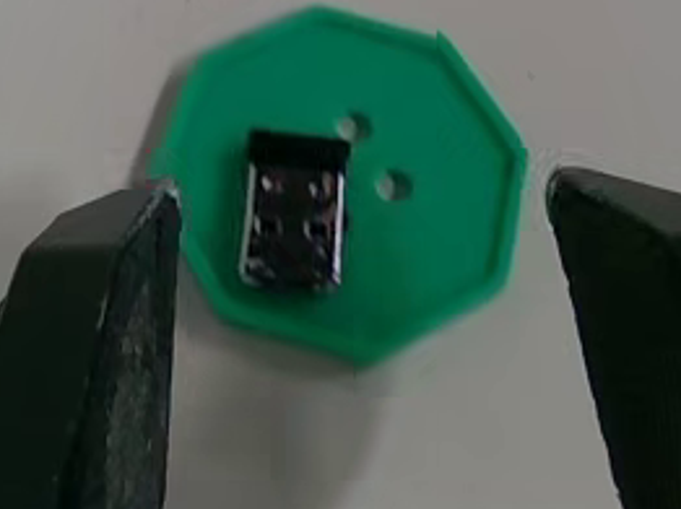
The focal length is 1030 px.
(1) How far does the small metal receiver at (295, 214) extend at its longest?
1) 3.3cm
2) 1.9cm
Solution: 2
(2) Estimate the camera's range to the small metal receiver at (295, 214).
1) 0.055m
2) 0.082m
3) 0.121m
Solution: 3
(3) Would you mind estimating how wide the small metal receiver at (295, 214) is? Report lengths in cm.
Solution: 1.2cm.
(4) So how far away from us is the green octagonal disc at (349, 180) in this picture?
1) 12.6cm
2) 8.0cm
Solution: 1
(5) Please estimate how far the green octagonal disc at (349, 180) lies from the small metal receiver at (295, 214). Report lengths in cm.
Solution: 0.9cm.
